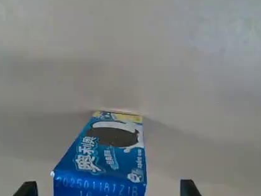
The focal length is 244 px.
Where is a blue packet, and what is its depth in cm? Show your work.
Pixel: (101, 184)
Edge pixels: (52, 178), (147, 179)
Span in pixels = √((147 − 52)² + (179 − 178)²) = 95 px
True span ≈ 6.1 cm
Distance from the camera = focal length × true span ÷ span in pixels = 244 × 6.1 ÷ 95 = 15.7 cm
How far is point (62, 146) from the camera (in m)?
0.329
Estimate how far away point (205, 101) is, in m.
0.311
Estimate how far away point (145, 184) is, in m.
0.155
